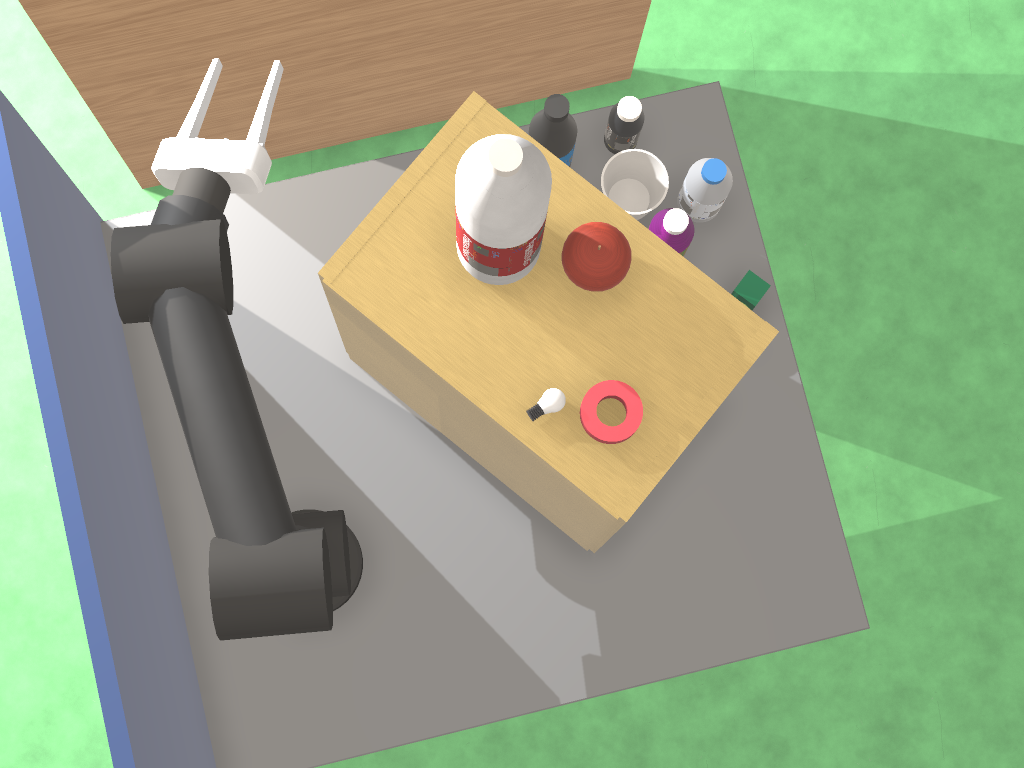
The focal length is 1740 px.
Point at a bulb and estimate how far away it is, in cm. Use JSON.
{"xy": [547, 403], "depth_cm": 175.8}
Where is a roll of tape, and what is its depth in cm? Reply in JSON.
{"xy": [622, 396], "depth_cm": 176.4}
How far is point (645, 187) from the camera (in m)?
2.276
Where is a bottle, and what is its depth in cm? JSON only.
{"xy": [624, 125], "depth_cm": 218.3}
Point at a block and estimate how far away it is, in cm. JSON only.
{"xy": [750, 290], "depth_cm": 222.5}
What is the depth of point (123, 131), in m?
2.681
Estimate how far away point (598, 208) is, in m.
1.816
